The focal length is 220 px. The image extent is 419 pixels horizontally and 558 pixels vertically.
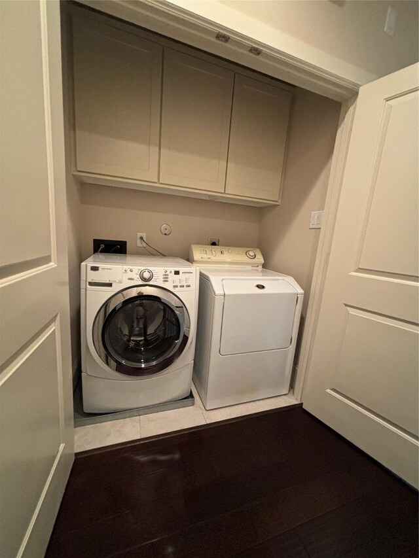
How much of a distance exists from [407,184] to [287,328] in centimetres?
100

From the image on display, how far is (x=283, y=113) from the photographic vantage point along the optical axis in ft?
5.63

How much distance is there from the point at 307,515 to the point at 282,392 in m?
0.73

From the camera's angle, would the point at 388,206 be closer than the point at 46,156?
No

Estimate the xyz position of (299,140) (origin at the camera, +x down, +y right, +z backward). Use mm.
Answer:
(-1087, 708, -1711)

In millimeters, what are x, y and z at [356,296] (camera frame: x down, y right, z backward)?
(99, 826, -1223)

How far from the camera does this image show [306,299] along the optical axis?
165 cm

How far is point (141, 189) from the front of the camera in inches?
67.5

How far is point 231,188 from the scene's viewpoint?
5.60ft

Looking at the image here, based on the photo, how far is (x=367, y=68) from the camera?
1.20 meters

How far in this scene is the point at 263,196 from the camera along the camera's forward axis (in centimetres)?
182

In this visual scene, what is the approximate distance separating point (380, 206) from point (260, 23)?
1.01 metres

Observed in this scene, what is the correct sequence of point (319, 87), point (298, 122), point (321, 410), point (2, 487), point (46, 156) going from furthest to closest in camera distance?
point (298, 122)
point (321, 410)
point (319, 87)
point (46, 156)
point (2, 487)

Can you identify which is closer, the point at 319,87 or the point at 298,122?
the point at 319,87

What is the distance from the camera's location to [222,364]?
4.60 feet

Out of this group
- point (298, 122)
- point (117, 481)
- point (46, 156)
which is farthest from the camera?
point (298, 122)

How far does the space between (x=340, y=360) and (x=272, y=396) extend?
1.91 ft

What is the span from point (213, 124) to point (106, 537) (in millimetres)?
2250

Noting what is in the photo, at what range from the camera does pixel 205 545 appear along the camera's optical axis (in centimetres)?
82

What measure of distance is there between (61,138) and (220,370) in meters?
1.39

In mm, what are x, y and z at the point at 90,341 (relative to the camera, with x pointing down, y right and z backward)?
(340, -646, -1176)

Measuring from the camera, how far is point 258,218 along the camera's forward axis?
2.21 m

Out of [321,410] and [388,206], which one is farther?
[321,410]
